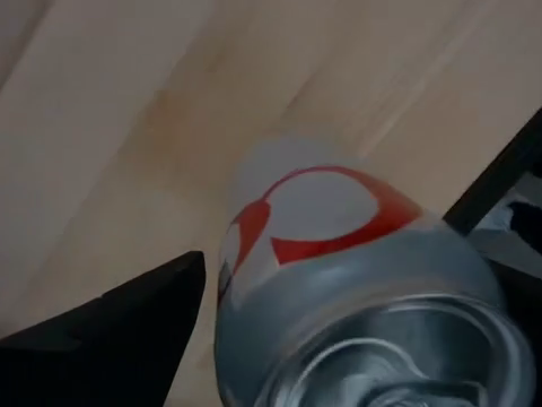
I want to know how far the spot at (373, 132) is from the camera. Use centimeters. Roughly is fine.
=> It's roughly 17 cm from the lens.
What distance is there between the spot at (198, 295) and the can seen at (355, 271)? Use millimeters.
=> Looks like 54 mm.
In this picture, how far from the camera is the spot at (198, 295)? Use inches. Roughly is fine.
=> Its depth is about 4 in.
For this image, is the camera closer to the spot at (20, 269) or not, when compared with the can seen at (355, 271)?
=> No.
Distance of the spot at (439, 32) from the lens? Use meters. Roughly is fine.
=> It's roughly 0.16 m from the lens.
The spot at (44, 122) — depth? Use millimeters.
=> It's about 158 mm away.
